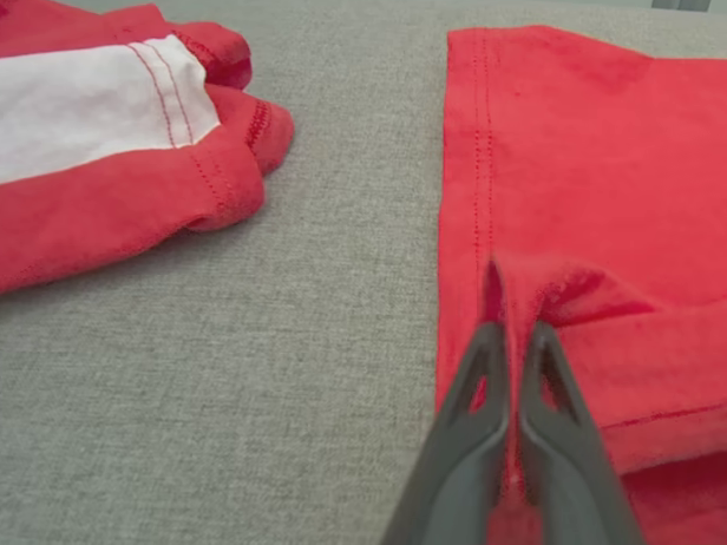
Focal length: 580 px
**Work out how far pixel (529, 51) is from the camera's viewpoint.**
Around 245 millimeters.

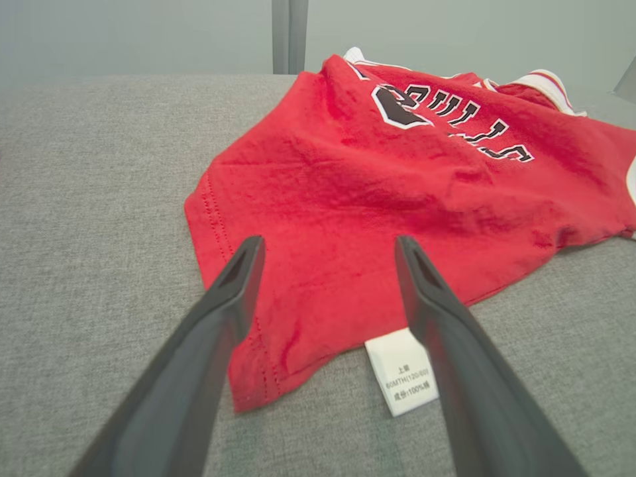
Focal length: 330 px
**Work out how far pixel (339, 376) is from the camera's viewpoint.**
Around 142 millimeters.

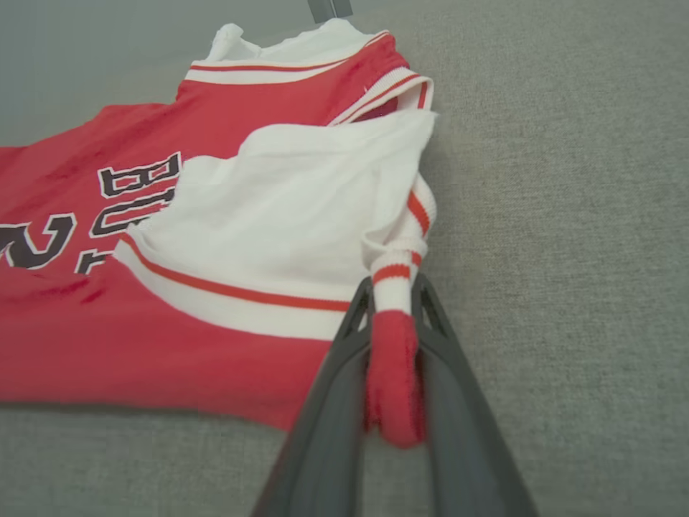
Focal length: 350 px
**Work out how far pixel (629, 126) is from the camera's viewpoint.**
Around 147 millimeters.

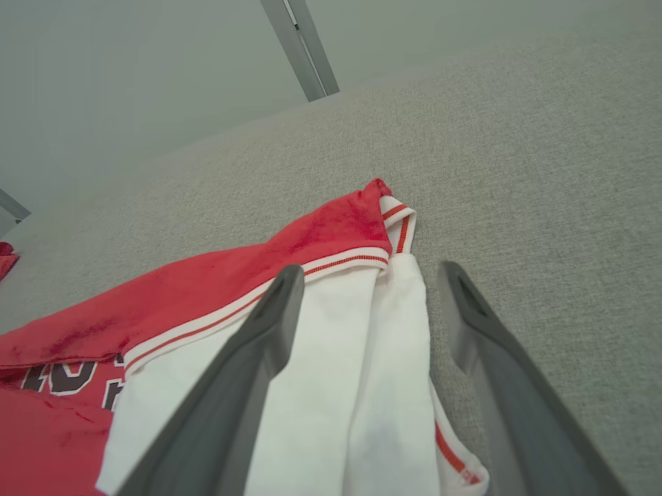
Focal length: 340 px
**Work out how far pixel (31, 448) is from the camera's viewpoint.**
Around 207 millimeters.

